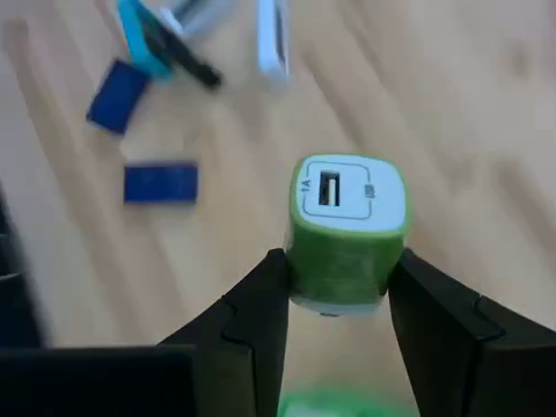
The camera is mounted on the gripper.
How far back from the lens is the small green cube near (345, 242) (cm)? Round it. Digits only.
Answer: 8
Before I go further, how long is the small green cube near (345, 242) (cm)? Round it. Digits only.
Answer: 4
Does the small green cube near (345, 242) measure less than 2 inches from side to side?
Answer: Yes.
